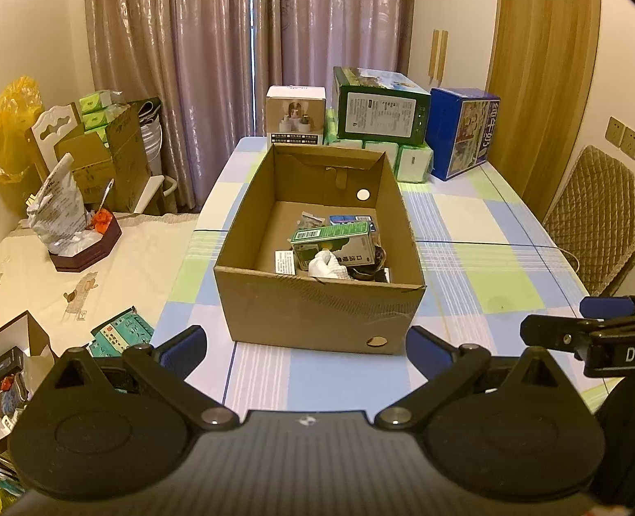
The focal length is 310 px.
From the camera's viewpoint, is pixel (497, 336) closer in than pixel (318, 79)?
yes
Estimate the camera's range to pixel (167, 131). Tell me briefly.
The depth is 149.1 cm.
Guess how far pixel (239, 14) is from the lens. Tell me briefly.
Pixel (239, 14) sits about 114.3 cm away.
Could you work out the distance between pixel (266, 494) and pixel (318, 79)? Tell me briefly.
That's roughly 170.9 cm.
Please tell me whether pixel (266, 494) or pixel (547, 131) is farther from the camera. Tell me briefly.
My answer is pixel (547, 131).
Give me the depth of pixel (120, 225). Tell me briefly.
I'd estimate 97.5 cm.
